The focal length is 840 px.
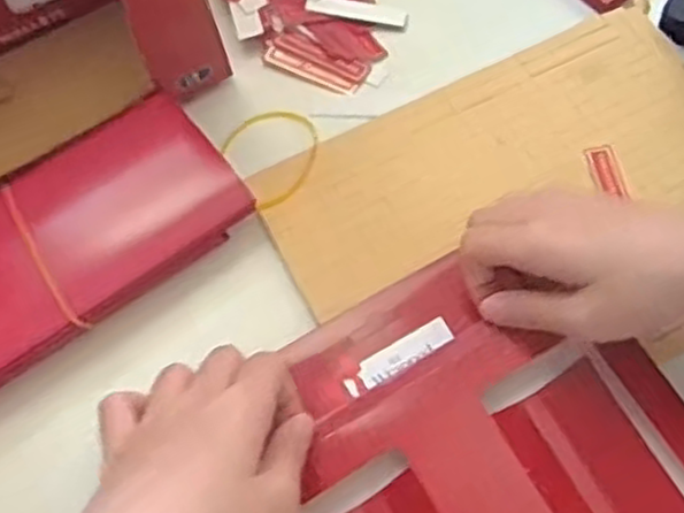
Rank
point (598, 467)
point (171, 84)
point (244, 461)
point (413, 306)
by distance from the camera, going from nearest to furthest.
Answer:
point (244, 461)
point (598, 467)
point (413, 306)
point (171, 84)

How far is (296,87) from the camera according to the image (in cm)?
48.6

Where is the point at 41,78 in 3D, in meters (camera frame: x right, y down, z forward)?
(-0.169, -0.104, 0.505)

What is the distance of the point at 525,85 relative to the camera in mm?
463

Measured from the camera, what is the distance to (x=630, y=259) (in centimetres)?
33.5

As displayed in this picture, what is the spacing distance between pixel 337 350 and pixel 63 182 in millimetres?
165

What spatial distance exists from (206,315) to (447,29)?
0.220 m

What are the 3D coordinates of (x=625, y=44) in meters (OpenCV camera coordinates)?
(0.169, -0.126, 0.470)

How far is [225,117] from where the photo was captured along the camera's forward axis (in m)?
0.478

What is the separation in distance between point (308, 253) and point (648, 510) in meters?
0.201

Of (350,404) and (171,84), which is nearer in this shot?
(350,404)

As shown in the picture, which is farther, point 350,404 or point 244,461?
point 350,404

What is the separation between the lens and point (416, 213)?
0.436m

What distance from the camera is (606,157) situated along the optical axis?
0.435 metres

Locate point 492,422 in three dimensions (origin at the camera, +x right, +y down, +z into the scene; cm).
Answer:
(6.8, 7.3, 37.0)

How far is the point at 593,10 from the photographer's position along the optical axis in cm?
48.9

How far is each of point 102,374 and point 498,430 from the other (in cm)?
18.8

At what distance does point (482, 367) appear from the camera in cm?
38.6

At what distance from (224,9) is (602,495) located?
340 millimetres

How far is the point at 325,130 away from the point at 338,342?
0.129 m

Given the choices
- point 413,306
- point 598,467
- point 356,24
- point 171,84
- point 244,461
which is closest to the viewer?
point 244,461

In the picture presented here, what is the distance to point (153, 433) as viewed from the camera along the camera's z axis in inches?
13.04
